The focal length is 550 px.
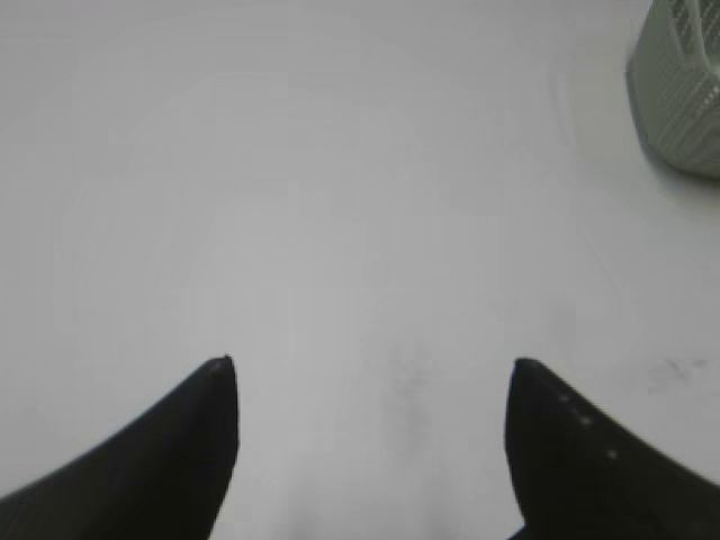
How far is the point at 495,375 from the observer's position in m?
0.33

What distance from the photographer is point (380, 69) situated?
432 mm

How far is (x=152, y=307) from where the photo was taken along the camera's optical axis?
0.34 m

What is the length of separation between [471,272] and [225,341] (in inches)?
6.37

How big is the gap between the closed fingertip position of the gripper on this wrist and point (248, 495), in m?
0.21

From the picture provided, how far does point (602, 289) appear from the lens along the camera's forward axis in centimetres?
36.0

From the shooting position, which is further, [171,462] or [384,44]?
[384,44]

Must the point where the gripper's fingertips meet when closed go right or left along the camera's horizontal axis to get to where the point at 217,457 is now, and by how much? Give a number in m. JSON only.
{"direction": "left", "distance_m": 0.030}

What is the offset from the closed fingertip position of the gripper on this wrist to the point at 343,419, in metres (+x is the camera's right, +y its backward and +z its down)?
(-0.014, -0.197, 0.062)

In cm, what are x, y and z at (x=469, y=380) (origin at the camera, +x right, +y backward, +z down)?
(6.3, -33.0, 7.5)

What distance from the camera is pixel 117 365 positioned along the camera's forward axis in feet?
1.06

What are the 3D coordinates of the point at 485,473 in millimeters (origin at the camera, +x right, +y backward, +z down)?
(68, -308, 121)

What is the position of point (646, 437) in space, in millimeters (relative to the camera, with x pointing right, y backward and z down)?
(162, -319, 105)

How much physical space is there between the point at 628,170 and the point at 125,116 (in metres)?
0.36

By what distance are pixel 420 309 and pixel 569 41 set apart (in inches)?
10.46

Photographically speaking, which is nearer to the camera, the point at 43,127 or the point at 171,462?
the point at 171,462

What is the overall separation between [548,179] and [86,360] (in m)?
0.32

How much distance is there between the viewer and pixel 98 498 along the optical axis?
0.226ft

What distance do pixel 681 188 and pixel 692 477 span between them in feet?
1.22

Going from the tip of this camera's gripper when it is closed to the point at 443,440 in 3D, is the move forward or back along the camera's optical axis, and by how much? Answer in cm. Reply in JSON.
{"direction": "forward", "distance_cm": 19.4}

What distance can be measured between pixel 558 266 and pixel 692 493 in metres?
0.31

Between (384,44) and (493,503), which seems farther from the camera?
(384,44)

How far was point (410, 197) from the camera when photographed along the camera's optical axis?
0.38 metres

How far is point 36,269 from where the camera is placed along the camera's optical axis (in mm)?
349

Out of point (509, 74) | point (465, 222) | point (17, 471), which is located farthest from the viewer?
point (509, 74)

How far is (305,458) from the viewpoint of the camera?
0.31 meters

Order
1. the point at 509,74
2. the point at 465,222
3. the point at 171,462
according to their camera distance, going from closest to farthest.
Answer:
the point at 171,462 → the point at 465,222 → the point at 509,74
